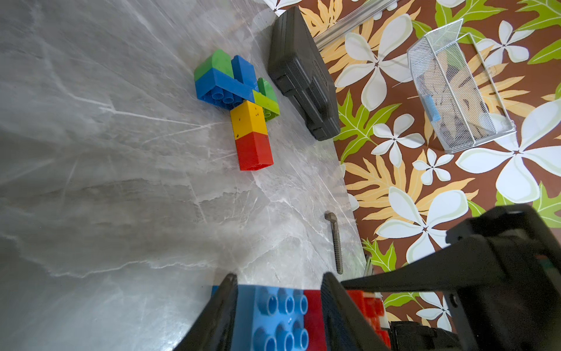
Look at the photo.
Q: Can you tell how far the surface at x=379, y=96 is from the camera? (Unit: centimeters)
A: 63.7 centimeters.
Q: Give an estimate of the distance between the surface at x=187, y=249 and the surface at x=223, y=169. (Unit: centimeters)
A: 8.8 centimeters.
Q: hey which is further back, the surface at x=277, y=240 or the black case near x=303, y=79
A: The black case near x=303, y=79.
Q: Can you tell how far the surface at x=395, y=290 is from the camera? (Unit: centimeters)
A: 11.1 centimeters.
Q: From the camera, how far is the surface at x=187, y=249? (Unit: centimeters)
A: 17.1 centimeters.
Q: Ranking the surface at x=466, y=189 and the surface at x=223, y=169 by distance from the camera, which comes out farther?
A: The surface at x=466, y=189.
Q: How far is the surface at x=57, y=239 from where the picture was taken? (Unit: centimeters)
A: 11.1 centimeters.
